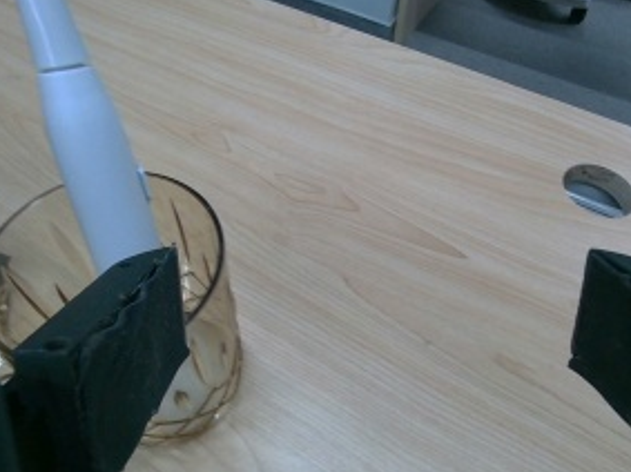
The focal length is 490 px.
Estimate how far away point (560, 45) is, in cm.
147.7
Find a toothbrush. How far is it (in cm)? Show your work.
Location: (90, 141)
Edge pixels: (45, 126), (110, 102)
Apparent span = sqrt((110 - 45)^2 + (126 - 102)^2) = 69 px
Physical span ≈ 2.0 cm
Distance = focal length * physical span / apparent span = 490 * 2.0 / 69 = 14.2 cm
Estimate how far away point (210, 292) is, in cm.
14.9
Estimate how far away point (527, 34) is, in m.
1.506
